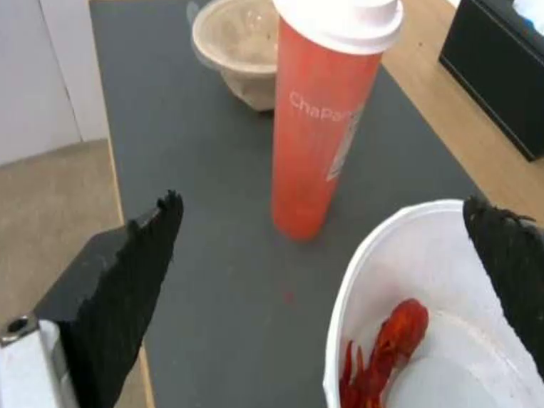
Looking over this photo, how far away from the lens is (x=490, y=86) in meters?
0.49

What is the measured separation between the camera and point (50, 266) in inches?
43.66

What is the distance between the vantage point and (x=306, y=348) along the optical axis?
11.46 inches

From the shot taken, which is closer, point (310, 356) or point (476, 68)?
point (310, 356)

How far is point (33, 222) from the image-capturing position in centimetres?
118.3

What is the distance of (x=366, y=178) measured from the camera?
40.0cm

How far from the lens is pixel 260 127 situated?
42.6cm

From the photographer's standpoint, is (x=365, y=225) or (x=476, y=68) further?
(x=476, y=68)

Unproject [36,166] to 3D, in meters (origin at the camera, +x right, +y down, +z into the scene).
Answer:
(-0.848, -0.101, 1.302)

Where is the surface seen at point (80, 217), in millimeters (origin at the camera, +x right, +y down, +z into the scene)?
(-641, 34, 1208)

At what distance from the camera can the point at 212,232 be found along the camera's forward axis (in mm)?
343

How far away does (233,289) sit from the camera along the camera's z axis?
314 mm

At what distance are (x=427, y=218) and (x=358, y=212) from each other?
0.11 metres

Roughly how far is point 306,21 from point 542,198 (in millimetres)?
398

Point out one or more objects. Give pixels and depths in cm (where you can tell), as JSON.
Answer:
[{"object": "cup", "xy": [326, 108], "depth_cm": 24.0}, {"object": "white bowl", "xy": [353, 292]}]

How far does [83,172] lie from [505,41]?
1317 millimetres

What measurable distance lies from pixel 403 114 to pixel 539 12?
0.749 feet

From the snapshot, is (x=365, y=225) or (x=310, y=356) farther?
(x=365, y=225)
